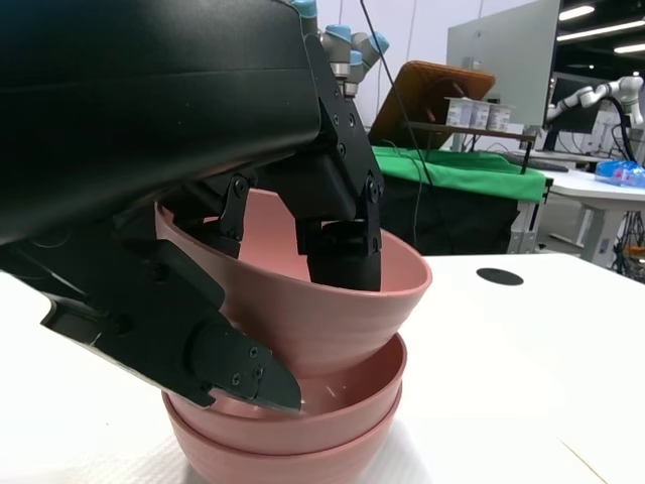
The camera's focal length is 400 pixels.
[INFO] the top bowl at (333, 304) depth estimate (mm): 127
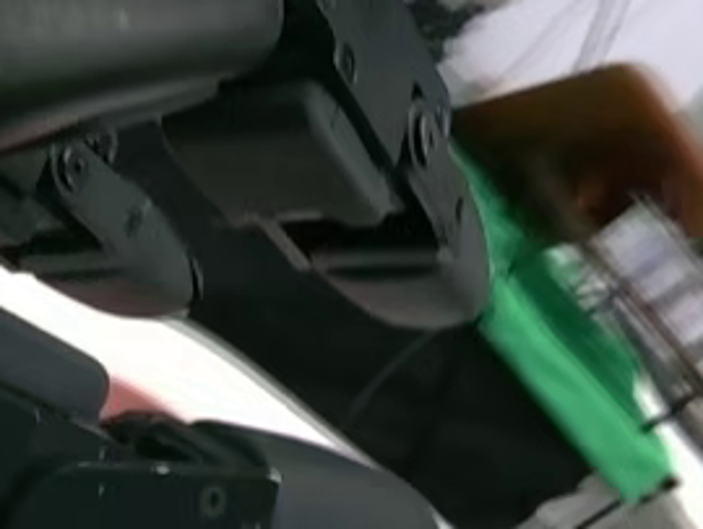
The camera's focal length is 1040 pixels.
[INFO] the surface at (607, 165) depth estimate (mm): 1157
